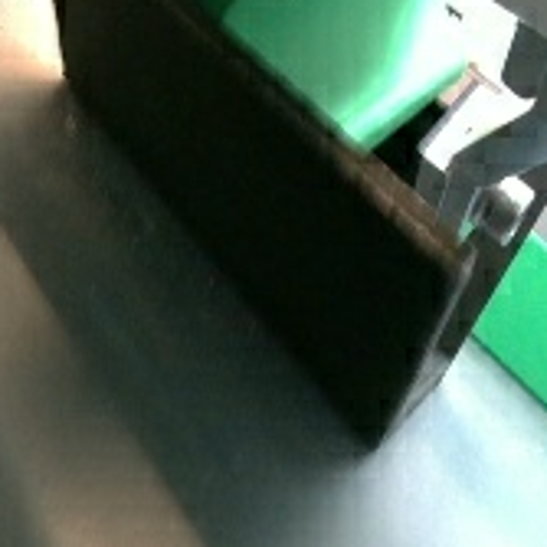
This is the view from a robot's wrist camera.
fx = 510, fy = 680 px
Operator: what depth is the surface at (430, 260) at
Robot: 7.7 centimeters from the camera.
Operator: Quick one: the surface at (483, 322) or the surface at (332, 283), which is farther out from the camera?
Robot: My answer is the surface at (483, 322).
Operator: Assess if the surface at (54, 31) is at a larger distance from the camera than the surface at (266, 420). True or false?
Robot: true
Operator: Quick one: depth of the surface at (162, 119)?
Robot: About 11.8 centimeters from the camera.
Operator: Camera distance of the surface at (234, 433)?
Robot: Somewhere near 8.2 centimeters.
